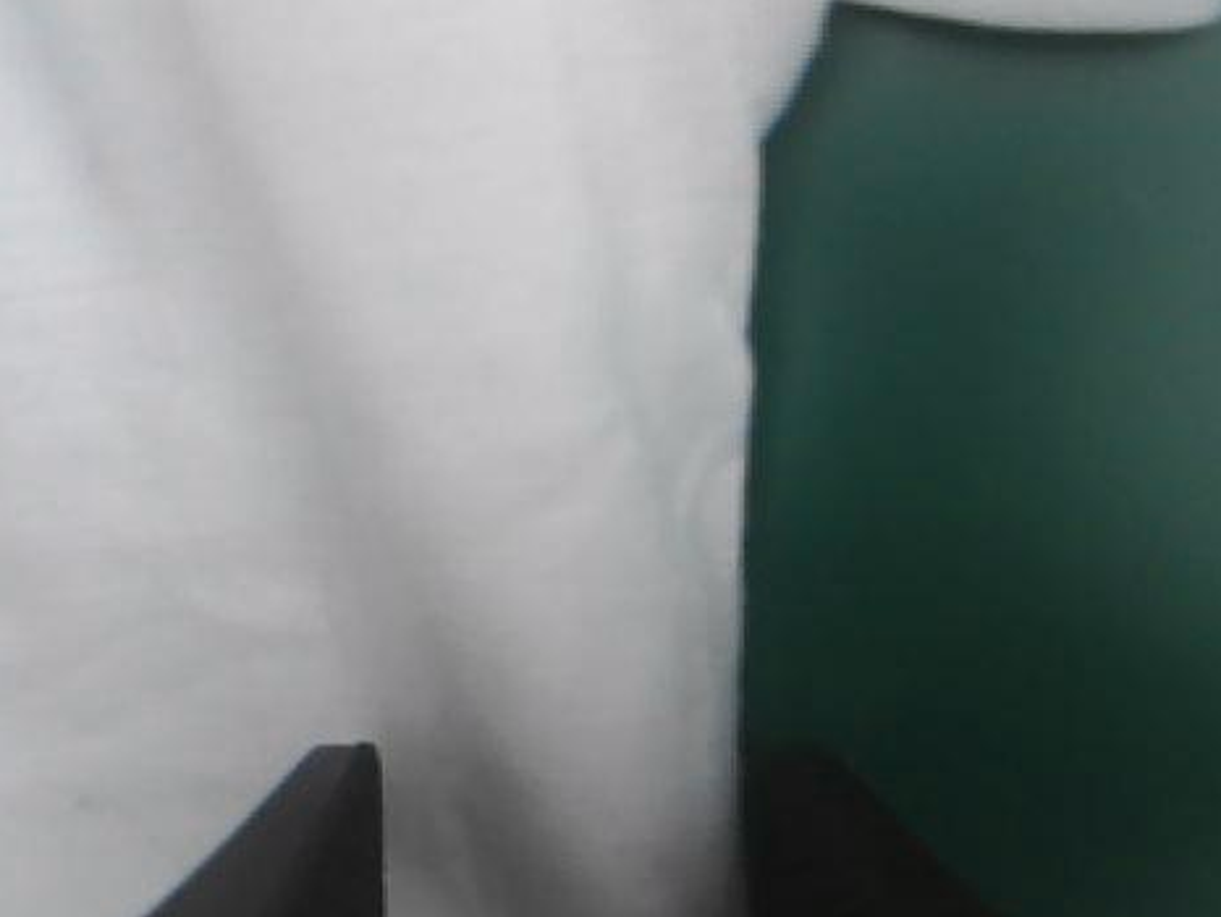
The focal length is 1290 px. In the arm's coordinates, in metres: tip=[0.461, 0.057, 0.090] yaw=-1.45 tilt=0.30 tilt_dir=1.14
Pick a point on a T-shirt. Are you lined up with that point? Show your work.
T-shirt: pixel (250, 407)
Spot straight below the gripper: (572, 843)
Gap right in the image ≈ -0.036 m
Gap up in the image ≈ 0.039 m
Image right, in the arm's axes = (cos(yaw), sin(yaw)) = (cos(-1.45), sin(-1.45)) = (0.121, -0.993)
Image up, in the arm's axes = (-sin(yaw), cos(yaw)) = (0.993, 0.121)
Move = gap right * image right + gap up * image up = -0.036 * (0.121, -0.993) + 0.039 * (0.993, 0.121) = (0.034, 0.040) m
Goal = tip + move = (0.461, 0.057) + (0.034, 0.040) = (0.495, 0.097) m
Distance to move = sqrt(0.034^2 + 0.040^2) = 0.052 m
Lined up (within 0.02 m)? 0.052 >= 0.02, so no
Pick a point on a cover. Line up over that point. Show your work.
Cover: pixel (483, 459)
Spot straight below the gripper: (572, 843)
Gap right in the image ≈ -0.009 m
Gap up in the image ≈ 0.036 m
Image right, in the arm's axes = (cos(yaw), sin(yaw)) = (cos(-1.45), sin(-1.45)) = (0.121, -0.993)
Image up, in the arm's axes = (-sin(yaw), cos(yaw)) = (0.993, 0.121)
Move = gap right * image right + gap up * image up = -0.009 * (0.121, -0.993) + 0.036 * (0.993, 0.121) = (0.035, 0.013) m
Goal = tip + move = (0.461, 0.057) + (0.035, 0.013) = (0.496, 0.070) m
Distance to move = sqrt(0.035^2 + 0.013^2) = 0.037 m
Lined up to begin with (within 0.02 m)? 0.037 >= 0.02, so no
